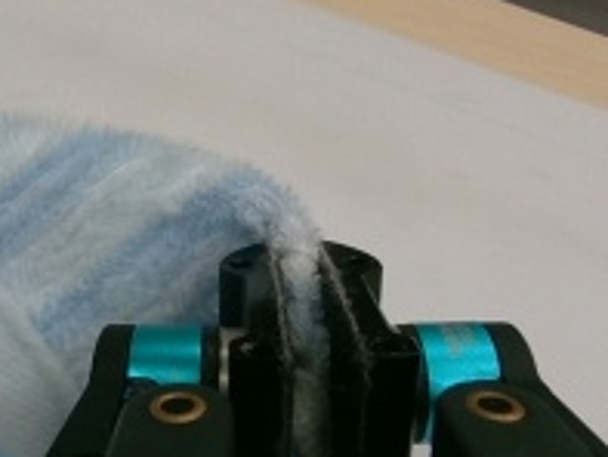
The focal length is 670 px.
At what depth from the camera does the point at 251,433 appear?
0.248 feet

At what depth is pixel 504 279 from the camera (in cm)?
18.4

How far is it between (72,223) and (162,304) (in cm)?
2.1

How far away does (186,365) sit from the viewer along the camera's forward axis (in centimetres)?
7.7

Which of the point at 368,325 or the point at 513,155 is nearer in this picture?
the point at 368,325

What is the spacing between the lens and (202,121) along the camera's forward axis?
20.3 centimetres

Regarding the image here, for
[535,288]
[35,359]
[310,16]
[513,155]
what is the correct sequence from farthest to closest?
[310,16] > [513,155] > [535,288] > [35,359]

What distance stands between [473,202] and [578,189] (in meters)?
0.03

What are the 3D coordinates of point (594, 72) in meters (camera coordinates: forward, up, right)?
(0.253, 0.054, 0.101)

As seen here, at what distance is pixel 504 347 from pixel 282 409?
0.090 feet

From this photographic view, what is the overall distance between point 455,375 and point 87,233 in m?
0.07

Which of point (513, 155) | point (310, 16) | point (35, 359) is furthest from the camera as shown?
point (310, 16)

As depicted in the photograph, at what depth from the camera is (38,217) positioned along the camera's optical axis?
0.11m

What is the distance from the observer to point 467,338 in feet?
0.27

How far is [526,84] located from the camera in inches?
9.31

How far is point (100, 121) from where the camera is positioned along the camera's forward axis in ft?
0.64

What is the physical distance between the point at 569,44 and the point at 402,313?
0.15 meters

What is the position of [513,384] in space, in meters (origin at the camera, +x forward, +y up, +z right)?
(0.078, -0.018, 0.023)

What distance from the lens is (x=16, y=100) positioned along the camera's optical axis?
0.646 feet

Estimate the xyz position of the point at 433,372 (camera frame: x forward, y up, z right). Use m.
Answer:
(0.080, -0.017, 0.015)

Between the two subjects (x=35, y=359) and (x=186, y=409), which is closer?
(x=186, y=409)

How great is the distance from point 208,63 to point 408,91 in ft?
0.21

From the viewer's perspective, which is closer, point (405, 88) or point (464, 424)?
point (464, 424)
